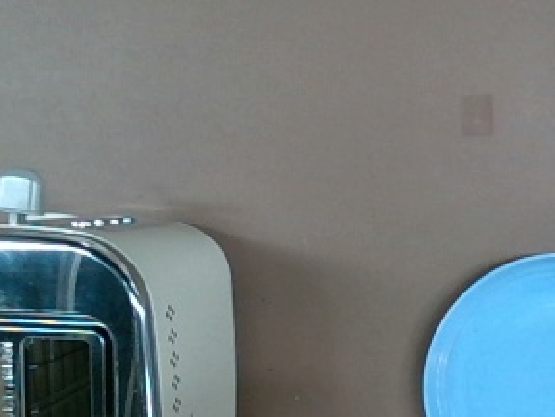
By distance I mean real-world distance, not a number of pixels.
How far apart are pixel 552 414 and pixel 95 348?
1.086 feet

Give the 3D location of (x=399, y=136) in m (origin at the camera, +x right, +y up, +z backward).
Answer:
(0.090, 0.053, -0.548)

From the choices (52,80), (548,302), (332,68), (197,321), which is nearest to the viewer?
(197,321)

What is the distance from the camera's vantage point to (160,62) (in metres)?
0.580

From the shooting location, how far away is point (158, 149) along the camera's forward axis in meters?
0.582

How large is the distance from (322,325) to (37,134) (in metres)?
0.255

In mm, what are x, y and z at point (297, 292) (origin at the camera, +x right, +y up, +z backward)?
(16, -63, -565)

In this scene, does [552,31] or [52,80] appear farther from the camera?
[52,80]

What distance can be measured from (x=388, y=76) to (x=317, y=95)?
0.054 metres

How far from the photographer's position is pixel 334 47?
1.824 feet

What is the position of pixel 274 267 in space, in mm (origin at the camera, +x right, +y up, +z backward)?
(-1, -45, -568)

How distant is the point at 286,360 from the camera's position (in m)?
0.568

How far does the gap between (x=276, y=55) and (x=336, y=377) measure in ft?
0.794

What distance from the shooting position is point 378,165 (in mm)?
552

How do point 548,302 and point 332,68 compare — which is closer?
point 548,302

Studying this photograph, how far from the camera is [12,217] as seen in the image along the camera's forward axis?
0.465 meters

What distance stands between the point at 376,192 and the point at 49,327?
0.252m

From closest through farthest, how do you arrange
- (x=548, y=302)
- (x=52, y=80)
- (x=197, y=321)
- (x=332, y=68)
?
(x=197, y=321) → (x=548, y=302) → (x=332, y=68) → (x=52, y=80)

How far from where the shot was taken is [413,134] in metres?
0.546

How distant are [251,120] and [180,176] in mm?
68

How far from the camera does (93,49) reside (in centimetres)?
59.0

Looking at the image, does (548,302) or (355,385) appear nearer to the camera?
(548,302)

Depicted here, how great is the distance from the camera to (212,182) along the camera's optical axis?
0.575 m
